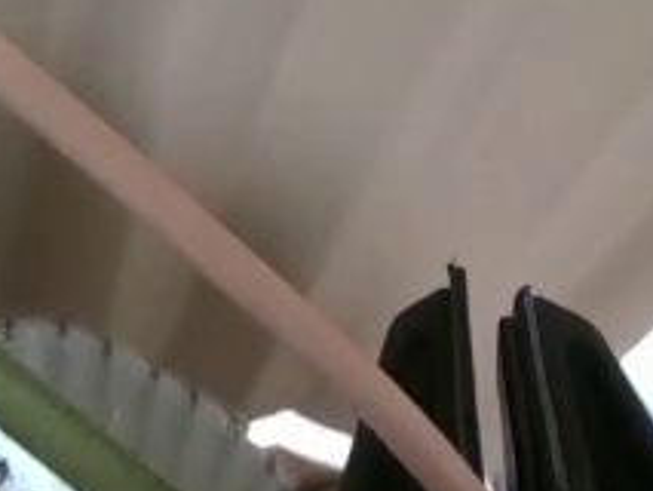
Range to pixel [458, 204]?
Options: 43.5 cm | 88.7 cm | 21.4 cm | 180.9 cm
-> 88.7 cm
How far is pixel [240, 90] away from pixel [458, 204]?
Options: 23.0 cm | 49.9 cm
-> 23.0 cm
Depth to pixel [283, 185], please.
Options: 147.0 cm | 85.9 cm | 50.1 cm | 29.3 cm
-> 85.9 cm
